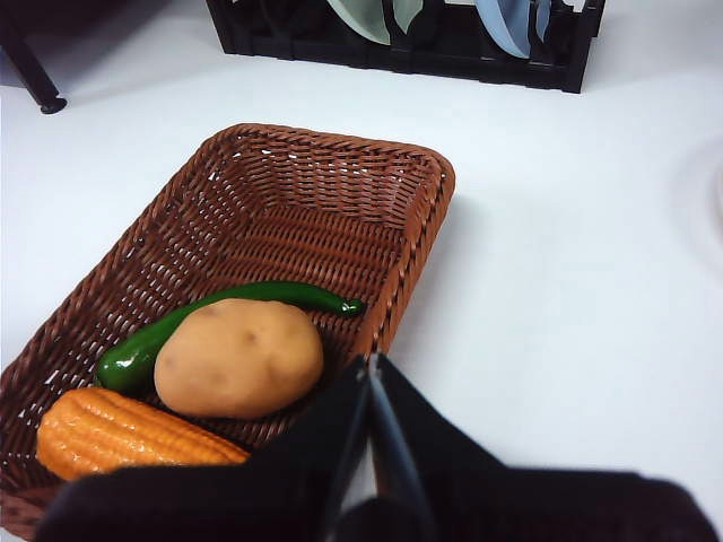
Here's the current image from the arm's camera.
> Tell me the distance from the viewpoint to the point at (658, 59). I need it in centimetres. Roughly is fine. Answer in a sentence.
From the viewpoint of this photo, the point at (658, 59) is 51cm away.
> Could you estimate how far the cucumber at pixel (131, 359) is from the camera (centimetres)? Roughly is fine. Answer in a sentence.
The distance from the camera to the cucumber at pixel (131, 359) comes out to 29cm.
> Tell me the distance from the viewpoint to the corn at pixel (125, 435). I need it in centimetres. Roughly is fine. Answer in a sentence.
Relative to the camera, the corn at pixel (125, 435) sits at a depth of 25cm.
